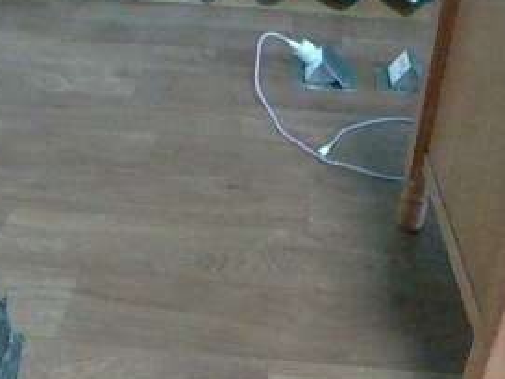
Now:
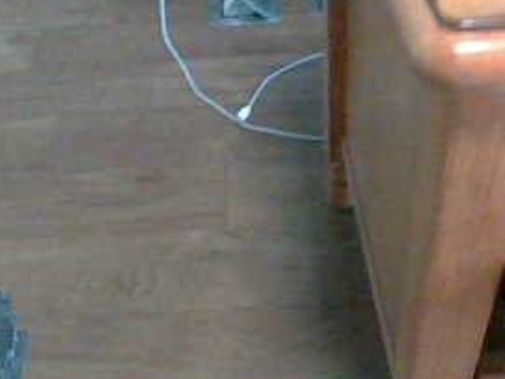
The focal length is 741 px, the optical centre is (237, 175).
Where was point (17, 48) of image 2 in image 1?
[122, 80]
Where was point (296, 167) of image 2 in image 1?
[370, 195]
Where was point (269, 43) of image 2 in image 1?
[344, 105]
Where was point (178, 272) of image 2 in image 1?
[264, 258]
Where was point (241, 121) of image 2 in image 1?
[321, 156]
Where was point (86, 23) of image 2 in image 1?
[183, 70]
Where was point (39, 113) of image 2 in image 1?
[142, 128]
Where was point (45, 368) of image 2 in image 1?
[144, 313]
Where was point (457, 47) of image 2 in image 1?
out of view
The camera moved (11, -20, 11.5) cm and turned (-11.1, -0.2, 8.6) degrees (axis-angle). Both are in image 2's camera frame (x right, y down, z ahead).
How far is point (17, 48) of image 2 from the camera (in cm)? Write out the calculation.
Match in image 1: (122, 80)
Lens distortion: small
Corrected for the turn = (122, 80) rotated by (11.1, 0.2, -8.6) degrees = (95, -52)
Disparity in y = -52 - 48 = -100 px
Pixels from centre = -52 - 175 = -227 px
Depth = (focal length * move down - pixels from centre * move ahead) / disparity = (741 * (-20) - (-227) * 11.5) / (-100) = (-14820 - (-2610.5)) / (-100) = -12209.5 / (-100) = 122.1 cm
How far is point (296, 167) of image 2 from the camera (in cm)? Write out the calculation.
Match in image 1: (370, 195)
Lens distortion: small
Corrected for the turn = (370, 195) rotated by (11.1, 0.2, -8.6) degrees = (365, 30)
Disparity in y = 30 - 167 = -137 px
Pixels from centre = 30 - 175 = -145 px
Depth = (focal length * move down - pixels from centre * move ahead) / disparity = (741 * (-20) - (-145) * 11.5) / (-137) = (-14820 - (-1667.5)) / (-137) = -13152.5 / (-137) = 96.0 cm
